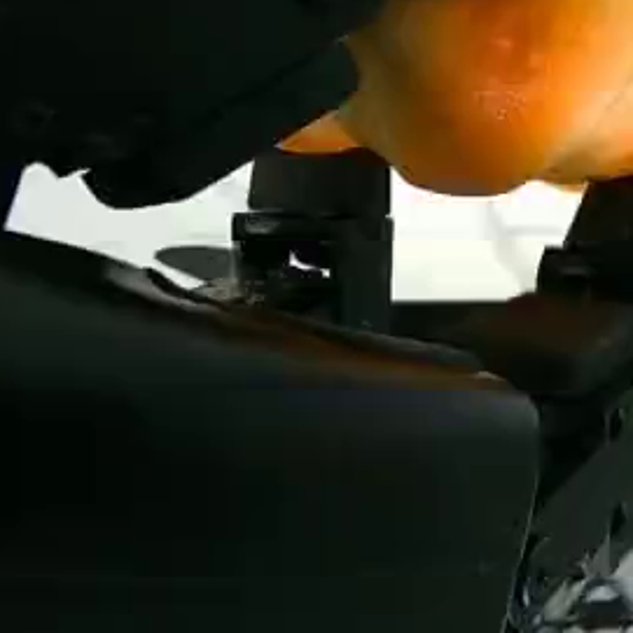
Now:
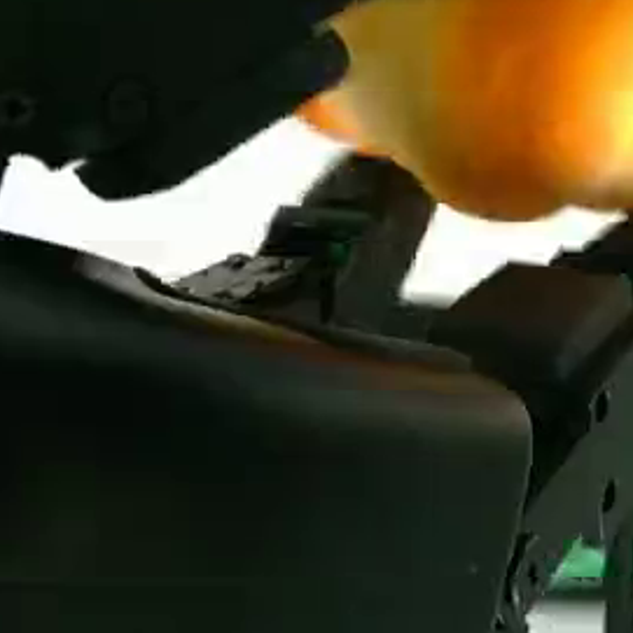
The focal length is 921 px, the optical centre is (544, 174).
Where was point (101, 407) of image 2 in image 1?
on the gripper
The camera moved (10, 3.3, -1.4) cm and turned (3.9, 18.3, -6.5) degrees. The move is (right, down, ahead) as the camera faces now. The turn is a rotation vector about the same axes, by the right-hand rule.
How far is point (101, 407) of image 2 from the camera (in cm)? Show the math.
Same point in image 1: it moves with the camera, so can't triangulate
Depth by eye ≈ 5.3 cm
